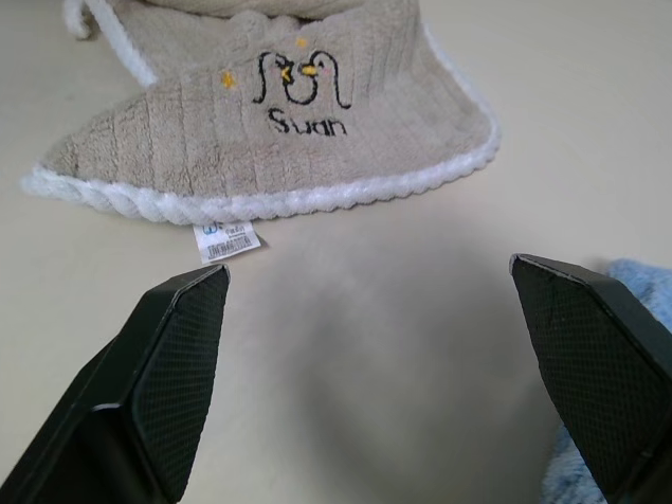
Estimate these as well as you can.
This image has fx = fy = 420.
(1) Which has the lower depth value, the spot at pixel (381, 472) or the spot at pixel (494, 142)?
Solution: the spot at pixel (381, 472)
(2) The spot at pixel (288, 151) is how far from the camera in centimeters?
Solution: 19.3 centimeters
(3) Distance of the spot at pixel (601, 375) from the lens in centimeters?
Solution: 6.9 centimeters
